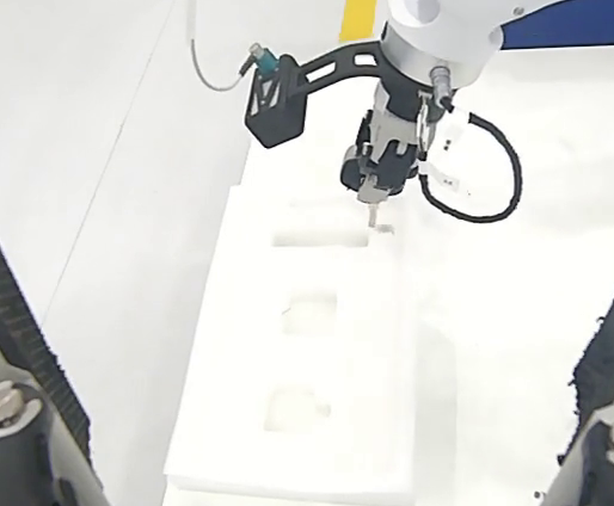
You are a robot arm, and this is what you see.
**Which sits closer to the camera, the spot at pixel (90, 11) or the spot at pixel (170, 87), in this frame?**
the spot at pixel (170, 87)

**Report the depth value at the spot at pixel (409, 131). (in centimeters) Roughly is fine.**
41 cm

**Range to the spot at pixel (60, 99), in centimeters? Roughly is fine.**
179 cm

